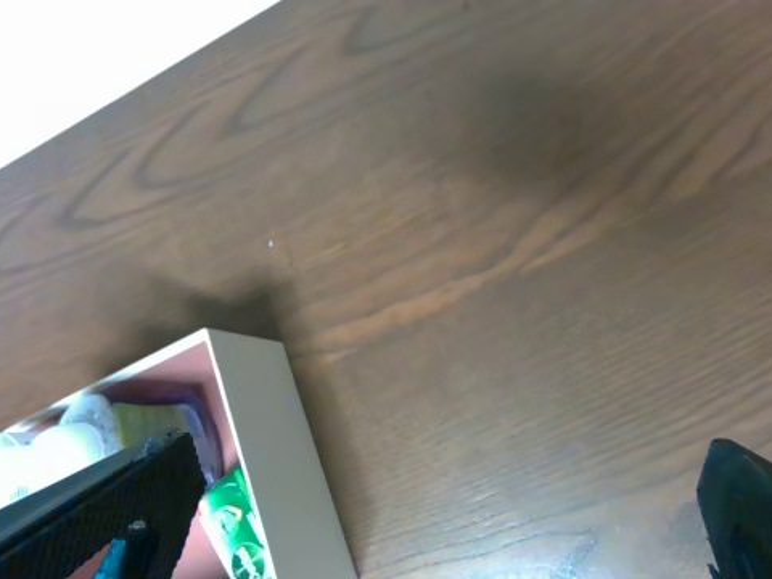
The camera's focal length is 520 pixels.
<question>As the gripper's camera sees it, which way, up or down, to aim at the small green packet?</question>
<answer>As shown by the wrist cam, the gripper reaches the small green packet in aim by moving down.</answer>
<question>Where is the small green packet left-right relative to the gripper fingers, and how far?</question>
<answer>In the left-right direction, the small green packet is displaced from the claw by 151 mm to the left.</answer>
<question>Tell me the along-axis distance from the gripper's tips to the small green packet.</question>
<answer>The approach-axis offset between the TCP and the small green packet is 192 mm.</answer>
